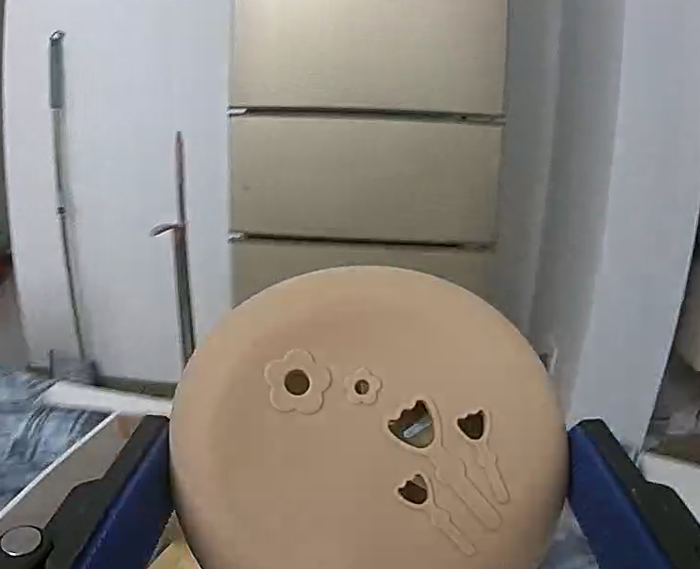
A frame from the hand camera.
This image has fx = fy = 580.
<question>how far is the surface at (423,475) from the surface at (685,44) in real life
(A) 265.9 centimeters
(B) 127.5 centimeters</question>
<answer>B</answer>
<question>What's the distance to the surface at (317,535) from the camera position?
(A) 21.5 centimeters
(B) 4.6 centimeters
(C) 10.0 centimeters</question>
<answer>C</answer>
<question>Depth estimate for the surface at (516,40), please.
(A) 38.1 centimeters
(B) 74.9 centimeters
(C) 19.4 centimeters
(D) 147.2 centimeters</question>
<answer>D</answer>
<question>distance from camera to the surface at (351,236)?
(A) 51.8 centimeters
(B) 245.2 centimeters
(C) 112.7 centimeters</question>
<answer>C</answer>
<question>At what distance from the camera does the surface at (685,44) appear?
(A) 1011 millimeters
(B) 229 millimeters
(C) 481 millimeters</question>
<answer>A</answer>
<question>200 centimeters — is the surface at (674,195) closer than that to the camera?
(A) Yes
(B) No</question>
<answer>A</answer>
